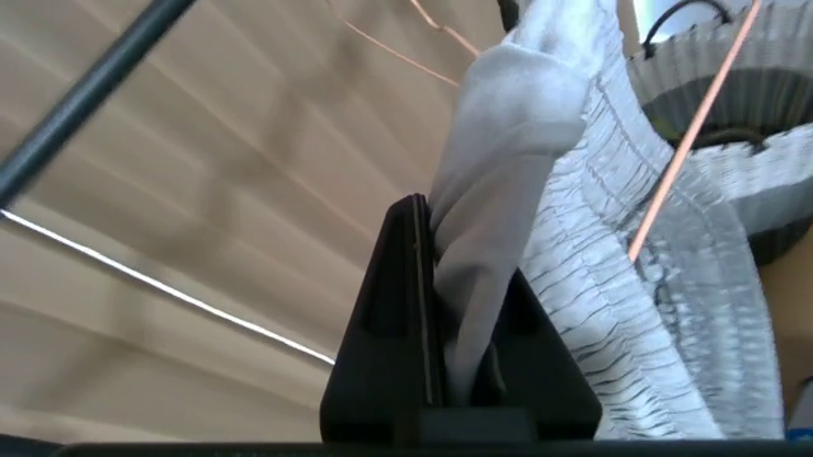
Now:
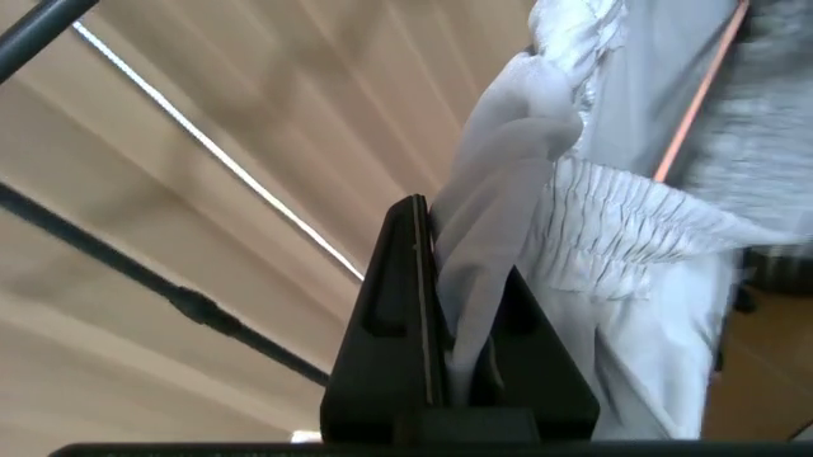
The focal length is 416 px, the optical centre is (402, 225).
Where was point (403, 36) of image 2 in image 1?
[331, 131]
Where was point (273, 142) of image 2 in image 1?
[224, 263]
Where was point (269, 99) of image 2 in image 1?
[212, 222]
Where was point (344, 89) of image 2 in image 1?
[285, 193]
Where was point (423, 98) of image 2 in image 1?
[363, 181]
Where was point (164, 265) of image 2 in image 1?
[130, 425]
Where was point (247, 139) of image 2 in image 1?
[196, 267]
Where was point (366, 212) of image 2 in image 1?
[334, 303]
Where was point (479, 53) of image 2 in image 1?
[405, 128]
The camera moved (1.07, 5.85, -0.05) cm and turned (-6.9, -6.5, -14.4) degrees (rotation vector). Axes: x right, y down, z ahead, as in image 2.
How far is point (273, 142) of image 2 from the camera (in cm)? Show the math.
In image 1: (224, 263)
Lens distortion: small
With the camera's turn undone = (224, 263) rotated by (6.9, 6.5, 14.4) degrees = (279, 175)
Shift in y = 175 - 142 = 33 px
Pixels from centre = 175 - 225 = -50 px
Depth = (focal length * move down - pixels from centre * move ahead) / shift = (416 * 5.85 - (-50) * (-0.05)) / 33 = (2433.6 - 2.5) / 33 = 2431.1 / 33 = 73.7 cm
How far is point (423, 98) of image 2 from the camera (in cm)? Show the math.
In image 1: (363, 181)
Lens distortion: small
With the camera's turn undone = (363, 181) rotated by (6.9, 6.5, 14.4) degrees = (428, 128)
Shift in y = 128 - 98 = 30 px
Pixels from centre = 128 - 225 = -97 px
Depth = (focal length * move down - pixels from centre * move ahead) / shift = (416 * 5.85 - (-97) * (-0.05)) / 30 = (2433.6 - 4.85) / 30 = 2428.75 / 30 = 81.0 cm
